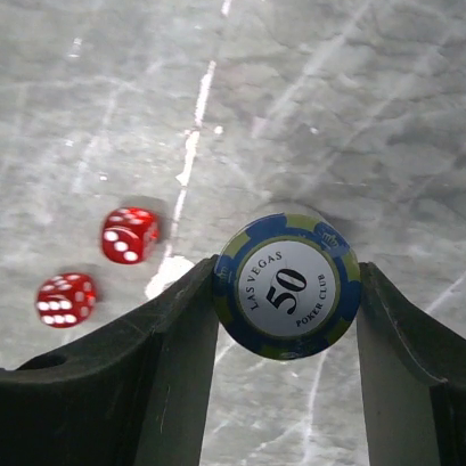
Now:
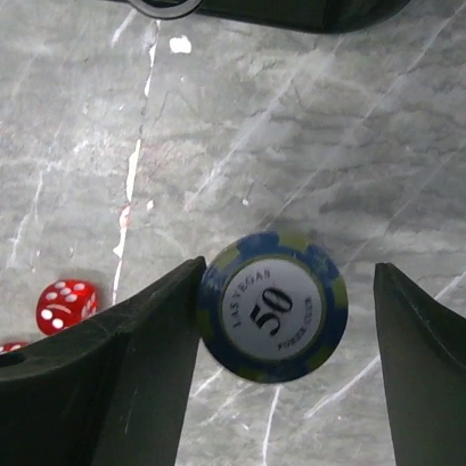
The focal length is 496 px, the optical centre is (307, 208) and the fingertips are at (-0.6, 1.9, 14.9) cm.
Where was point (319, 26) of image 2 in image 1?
out of view
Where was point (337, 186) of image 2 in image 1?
[407, 117]
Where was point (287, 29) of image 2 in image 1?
out of view
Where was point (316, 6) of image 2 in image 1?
out of view
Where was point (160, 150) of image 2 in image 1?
[233, 73]
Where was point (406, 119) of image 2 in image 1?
out of view
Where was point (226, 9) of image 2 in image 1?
out of view
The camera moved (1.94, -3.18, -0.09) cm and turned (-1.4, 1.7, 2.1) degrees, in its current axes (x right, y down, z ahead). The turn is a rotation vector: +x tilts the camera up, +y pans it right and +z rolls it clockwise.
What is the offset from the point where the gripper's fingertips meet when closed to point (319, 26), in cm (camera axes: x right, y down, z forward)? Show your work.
Match in image 1: out of view, so can't triangulate
Depth ≈ 14.9 cm
Right of the camera = (x - centre x) * depth / focal length = (319 - 307) * 14.9 / 496 = 0.4 cm
Down from the camera = (y - centre y) * depth / focal length = (26 - 208) * 14.9 / 496 = -5.5 cm
From the fingertips = (right, down, depth) - fingertips = (0.4, -5.5, 14.9) - (-0.6, 1.9, 14.9) = (1.0, -7.4, 0.0) cm
Between the fingers? no
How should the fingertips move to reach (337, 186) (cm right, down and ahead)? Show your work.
Match in image 1: (407, 117)
Lens distortion: small
Corrected for the turn = (407, 117) rotated by (1.4, -1.7, -2.1) degrees = (389, 102)
Disparity in y = 102 - 186 = -84 px
Pixels from centre = 102 - 208 = -106 px
Depth = (focal length * move down - pixels from centre * move ahead) / disparity = (496 * (-3.18) - (-106) * (-0.09)) / (-84) = (-1577.28 - 9.54) / (-84) = -1586.82 / (-84) = 18.9 cm
Right of the camera = (x - centre x) * depth / focal length = (337 - 307) * 18.9 / 496 = 1.1 cm
Down from the camera = (y - centre y) * depth / focal length = (186 - 208) * 18.9 / 496 = -0.8 cm
From the fingertips = (right, down, depth) - fingertips = (1.1, -0.8, 18.9) - (-0.6, 1.9, 14.9) = (1.7, -2.7, 4.0) cm
Between the fingers? no
